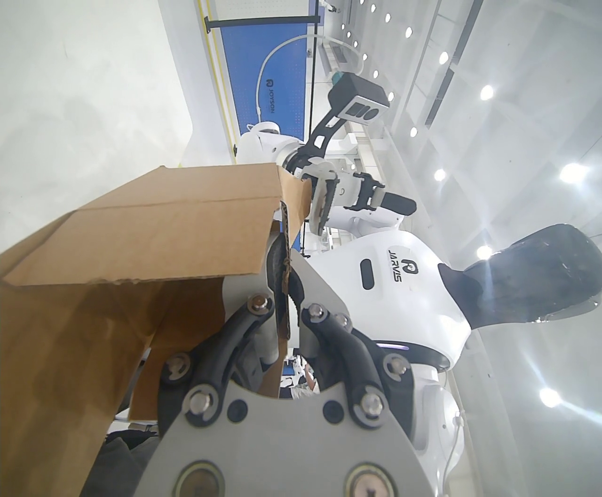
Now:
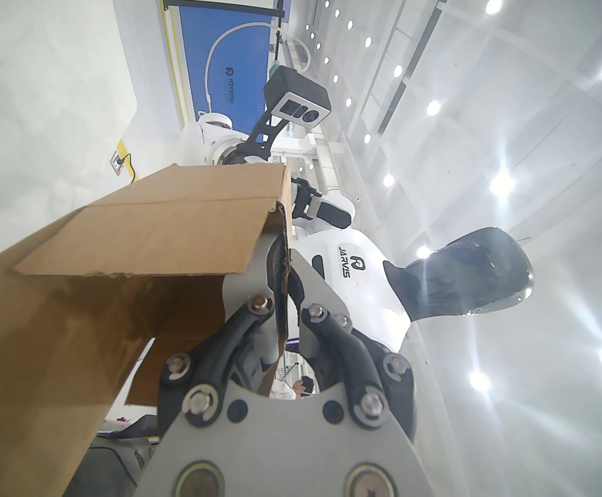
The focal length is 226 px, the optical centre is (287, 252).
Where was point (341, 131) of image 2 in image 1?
[384, 127]
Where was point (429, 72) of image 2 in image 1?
[479, 55]
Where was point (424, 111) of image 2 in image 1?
[477, 97]
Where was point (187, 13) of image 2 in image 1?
[228, 33]
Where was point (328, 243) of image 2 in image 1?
[377, 246]
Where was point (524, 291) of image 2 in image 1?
[600, 294]
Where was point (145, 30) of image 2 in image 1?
[191, 54]
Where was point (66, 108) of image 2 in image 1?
[137, 136]
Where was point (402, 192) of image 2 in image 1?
[457, 187]
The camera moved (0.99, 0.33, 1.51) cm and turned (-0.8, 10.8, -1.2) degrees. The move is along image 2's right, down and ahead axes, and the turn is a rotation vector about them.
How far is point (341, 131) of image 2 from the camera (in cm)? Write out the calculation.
In image 1: (384, 127)
Lens distortion: small
Without the rotation = (384, 127) rotated by (0.8, -10.8, 1.2) degrees = (340, 132)
Parallax in x = 340 - 341 = -1 px, too small to triangulate
Depth by eye: about 614.8 cm
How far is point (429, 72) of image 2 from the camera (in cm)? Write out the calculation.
In image 1: (479, 55)
Lens distortion: too large to triangulate
Depth by eye: about 385.7 cm
